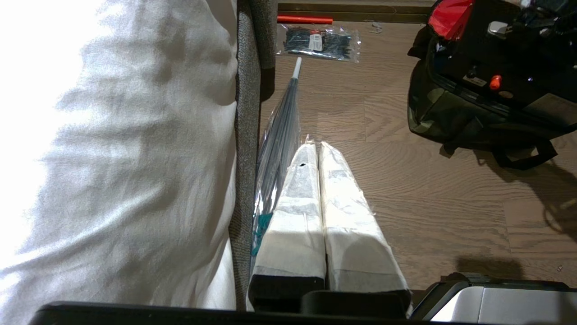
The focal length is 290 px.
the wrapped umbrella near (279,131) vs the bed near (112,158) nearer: the bed
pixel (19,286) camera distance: 11 cm
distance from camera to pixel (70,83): 13 cm
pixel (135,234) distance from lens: 16 cm
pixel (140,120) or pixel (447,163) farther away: pixel (447,163)
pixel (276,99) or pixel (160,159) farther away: pixel (276,99)
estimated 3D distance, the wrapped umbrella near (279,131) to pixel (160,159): 55 cm
